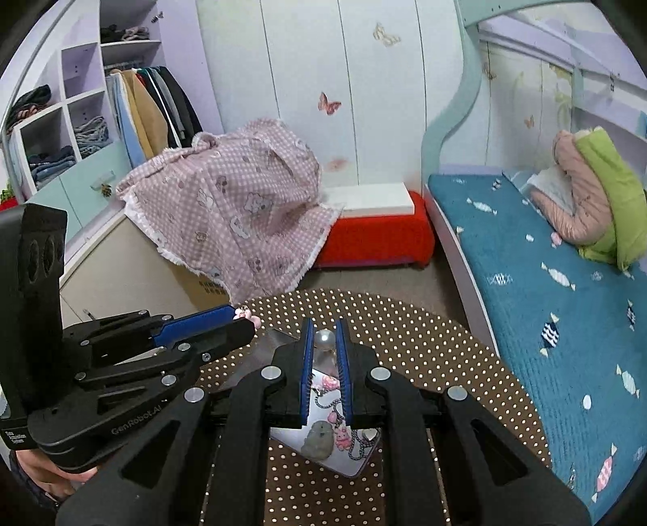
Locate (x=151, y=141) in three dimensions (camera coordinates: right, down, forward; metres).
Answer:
(-0.770, -0.548, 0.825)

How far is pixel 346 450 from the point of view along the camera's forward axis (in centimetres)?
19.1

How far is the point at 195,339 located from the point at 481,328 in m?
0.769

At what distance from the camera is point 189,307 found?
1139 mm

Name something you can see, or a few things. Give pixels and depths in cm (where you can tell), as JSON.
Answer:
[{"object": "teal cover", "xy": [525, 284], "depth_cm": 61.2}, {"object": "white pearl bead", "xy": [325, 338]}, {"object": "pink checked cloth", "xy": [234, 202], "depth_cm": 77.9}, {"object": "jade pendant", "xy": [319, 441], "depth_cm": 20.0}, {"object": "red stool", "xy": [376, 238], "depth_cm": 121.1}]

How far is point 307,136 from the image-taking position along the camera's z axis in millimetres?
1250

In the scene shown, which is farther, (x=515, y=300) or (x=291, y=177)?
(x=291, y=177)

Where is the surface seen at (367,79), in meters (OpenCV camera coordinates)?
(0.227, -0.939, 1.002)

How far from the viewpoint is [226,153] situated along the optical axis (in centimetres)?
75.0

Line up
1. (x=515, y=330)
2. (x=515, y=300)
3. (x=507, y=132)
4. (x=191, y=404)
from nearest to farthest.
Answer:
(x=191, y=404)
(x=515, y=330)
(x=515, y=300)
(x=507, y=132)

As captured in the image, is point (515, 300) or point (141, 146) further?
point (141, 146)

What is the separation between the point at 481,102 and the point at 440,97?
247 mm

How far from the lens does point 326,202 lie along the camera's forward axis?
1.272 m

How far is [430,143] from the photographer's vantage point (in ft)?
3.809

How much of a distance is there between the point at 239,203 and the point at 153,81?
2.980ft

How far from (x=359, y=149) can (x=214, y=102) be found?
2.857 ft

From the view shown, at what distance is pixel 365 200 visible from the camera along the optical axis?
1.238 meters

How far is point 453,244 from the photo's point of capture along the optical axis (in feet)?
2.944
